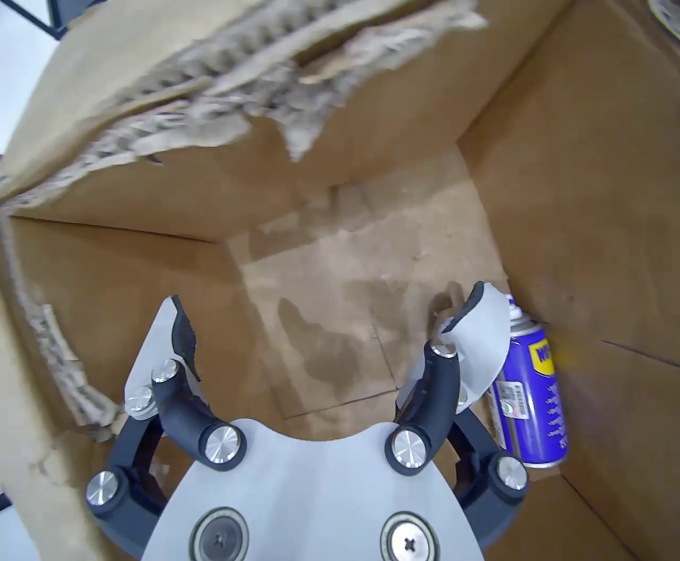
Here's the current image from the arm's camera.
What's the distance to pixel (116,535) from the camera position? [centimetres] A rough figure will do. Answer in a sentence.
Pixel (116,535) has a depth from the camera of 6 centimetres.
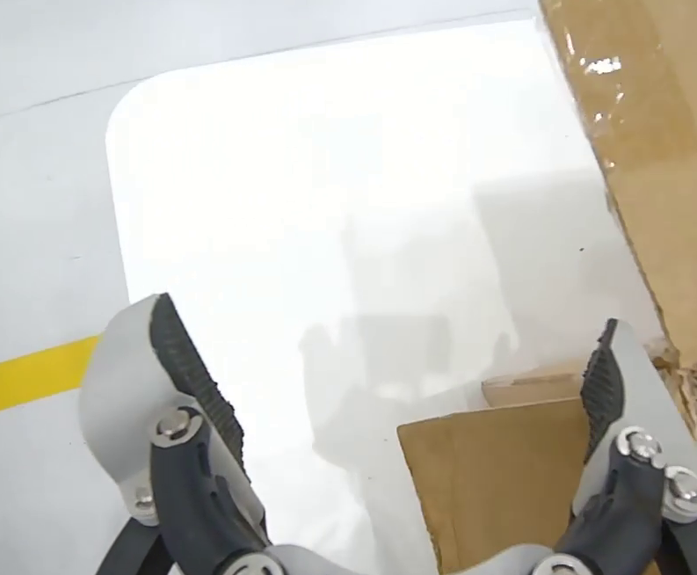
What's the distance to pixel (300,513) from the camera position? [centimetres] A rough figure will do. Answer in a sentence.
Pixel (300,513) has a depth from the camera of 23 centimetres.
